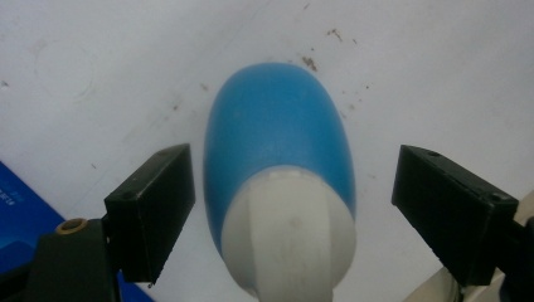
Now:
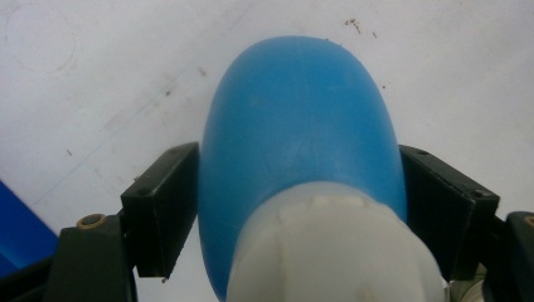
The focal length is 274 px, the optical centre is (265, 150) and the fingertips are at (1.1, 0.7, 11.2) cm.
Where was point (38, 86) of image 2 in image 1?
[64, 110]
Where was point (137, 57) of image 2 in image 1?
[147, 78]
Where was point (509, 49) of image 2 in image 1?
[480, 44]
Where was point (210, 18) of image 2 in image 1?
[208, 39]
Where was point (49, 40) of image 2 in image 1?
[72, 71]
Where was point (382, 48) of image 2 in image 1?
[362, 52]
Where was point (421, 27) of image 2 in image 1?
[396, 30]
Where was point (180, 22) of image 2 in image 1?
[182, 45]
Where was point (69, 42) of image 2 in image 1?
[89, 70]
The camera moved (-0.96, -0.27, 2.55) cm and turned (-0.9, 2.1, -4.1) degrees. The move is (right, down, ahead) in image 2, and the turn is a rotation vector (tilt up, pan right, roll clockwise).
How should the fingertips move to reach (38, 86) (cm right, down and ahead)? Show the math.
Same point in image 1: (64, 110)
Lens distortion: small
Corrected for the turn = (64, 110) rotated by (0.9, -2.1, 4.1) degrees = (51, 89)
Parallax in x = 51 - 38 = 13 px
Pixels from centre = 51 - 265 = -214 px
Depth = (focal length * move right - pixels from centre * move ahead) / parallax = (274 * (-0.96) - (-214) * 2.55) / 13 = (-263.04 - (-545.7)) / 13 = 282.66 / 13 = 21.7 cm
Right of the camera: about -18.2 cm
Down from the camera: about -5.2 cm
Offset = (right, down, depth) - fingertips = (-18.2, -5.2, 21.7) - (1.1, 0.7, 11.2) = (-19.3, -5.9, 10.5) cm
Is that point where the fingertips would close? no
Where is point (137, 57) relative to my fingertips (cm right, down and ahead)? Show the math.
Same point in image 1: (147, 78)
Lens distortion: small
Corrected for the turn = (147, 78) rotated by (0.9, -2.1, 4.1) degrees = (140, 63)
Parallax in y = 63 - 57 = 6 px, too small to triangulate
Depth: about 20.9 cm
Right of the camera: about -9.9 cm
Down from the camera: about -7.2 cm
Offset = (right, down, depth) - fingertips = (-9.9, -7.2, 20.9) - (1.1, 0.7, 11.2) = (-11.0, -7.9, 9.7) cm
Is that point where the fingertips would close? no
